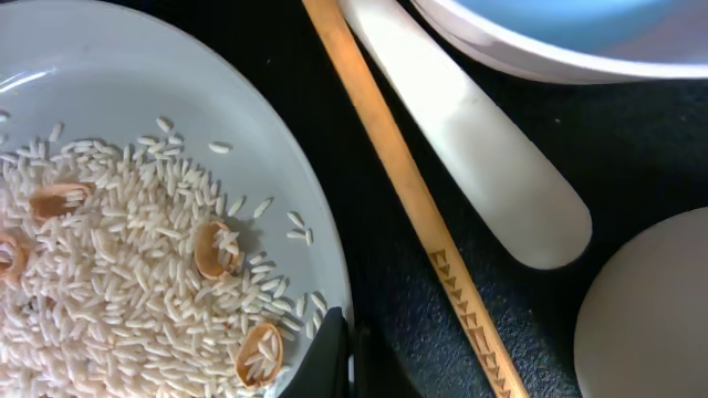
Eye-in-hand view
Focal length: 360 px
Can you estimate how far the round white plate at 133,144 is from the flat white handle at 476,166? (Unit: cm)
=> 11 centimetres
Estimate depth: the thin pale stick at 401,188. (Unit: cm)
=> 9 centimetres
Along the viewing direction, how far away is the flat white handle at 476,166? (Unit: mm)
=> 93 millimetres
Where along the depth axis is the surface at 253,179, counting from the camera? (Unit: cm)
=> 11 centimetres
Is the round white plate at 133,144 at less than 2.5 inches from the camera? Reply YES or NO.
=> NO
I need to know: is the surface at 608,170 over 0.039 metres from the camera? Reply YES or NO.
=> YES
